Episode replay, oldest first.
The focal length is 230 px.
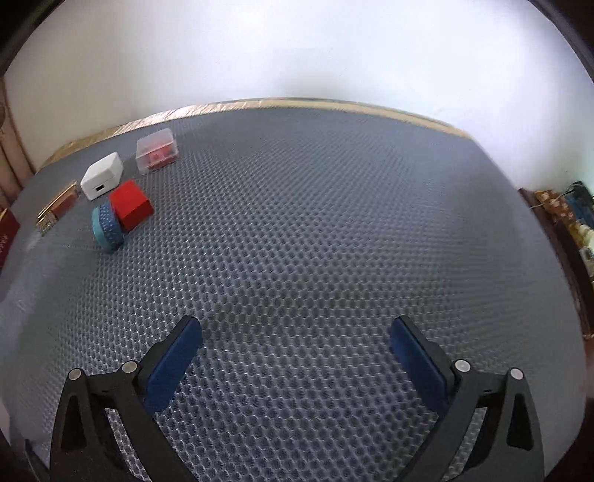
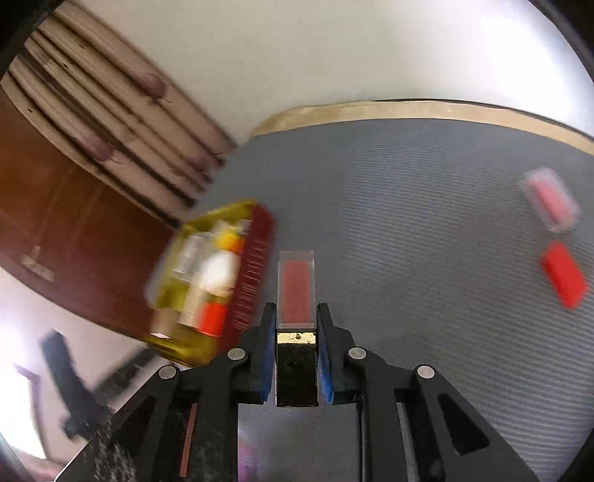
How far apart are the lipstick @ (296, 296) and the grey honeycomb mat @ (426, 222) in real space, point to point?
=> 17.3cm.
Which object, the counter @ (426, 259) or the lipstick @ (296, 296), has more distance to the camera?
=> The counter.
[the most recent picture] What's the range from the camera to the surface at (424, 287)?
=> 17.9cm.
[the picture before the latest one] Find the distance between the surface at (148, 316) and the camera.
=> 11.0cm.
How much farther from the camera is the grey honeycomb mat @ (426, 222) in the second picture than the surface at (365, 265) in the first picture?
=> 7.2cm.
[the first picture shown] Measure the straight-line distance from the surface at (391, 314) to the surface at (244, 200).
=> 12.5cm.
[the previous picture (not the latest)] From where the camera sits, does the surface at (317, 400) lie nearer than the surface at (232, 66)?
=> Yes.
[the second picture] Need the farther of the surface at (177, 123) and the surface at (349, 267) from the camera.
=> The surface at (177, 123).
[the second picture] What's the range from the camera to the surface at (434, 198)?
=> 21.0cm.
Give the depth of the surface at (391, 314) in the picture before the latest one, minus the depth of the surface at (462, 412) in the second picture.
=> 7.3cm.
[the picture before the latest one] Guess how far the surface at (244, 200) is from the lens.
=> 16.2cm.
